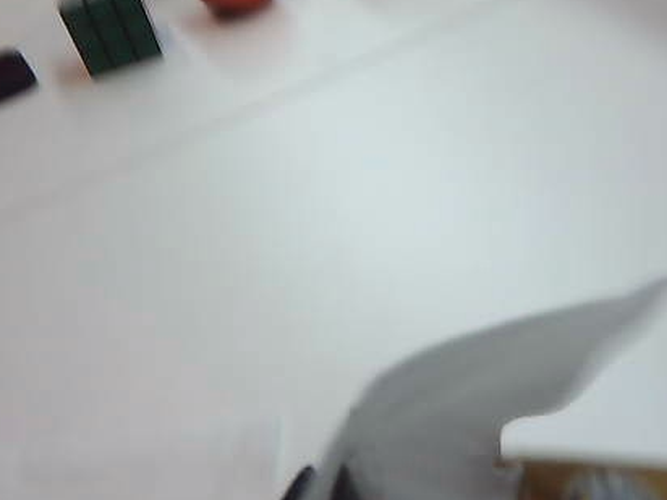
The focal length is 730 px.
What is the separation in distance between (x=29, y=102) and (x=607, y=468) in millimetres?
527

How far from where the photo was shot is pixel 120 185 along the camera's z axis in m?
0.459

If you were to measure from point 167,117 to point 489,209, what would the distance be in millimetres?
254

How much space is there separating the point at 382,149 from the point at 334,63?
0.401 feet

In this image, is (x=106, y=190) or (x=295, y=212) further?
(x=106, y=190)

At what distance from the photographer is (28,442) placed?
0.324 meters

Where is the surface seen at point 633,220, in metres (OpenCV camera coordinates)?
(0.137, -0.013, 0.327)

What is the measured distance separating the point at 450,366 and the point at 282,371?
0.234 feet

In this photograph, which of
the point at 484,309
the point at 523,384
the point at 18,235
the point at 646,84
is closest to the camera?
the point at 523,384

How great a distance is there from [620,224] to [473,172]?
3.34 inches

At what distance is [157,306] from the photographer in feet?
1.203

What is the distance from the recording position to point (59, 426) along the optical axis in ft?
1.070

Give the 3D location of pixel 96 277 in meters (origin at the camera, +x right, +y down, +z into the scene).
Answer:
(-0.122, 0.014, 0.397)

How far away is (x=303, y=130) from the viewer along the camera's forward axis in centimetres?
45.5

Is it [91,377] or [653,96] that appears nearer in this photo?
[91,377]

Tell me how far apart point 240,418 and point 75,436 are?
71 millimetres

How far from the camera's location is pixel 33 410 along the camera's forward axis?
0.337 m

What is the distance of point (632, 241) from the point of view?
1.044 feet

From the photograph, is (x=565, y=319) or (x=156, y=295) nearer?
(x=565, y=319)

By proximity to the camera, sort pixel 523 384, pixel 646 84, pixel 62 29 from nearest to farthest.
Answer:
pixel 523 384 < pixel 646 84 < pixel 62 29

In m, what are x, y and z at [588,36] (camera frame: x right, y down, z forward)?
(0.164, -0.138, 0.456)

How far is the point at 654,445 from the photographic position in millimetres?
248

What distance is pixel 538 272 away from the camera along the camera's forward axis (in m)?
0.319
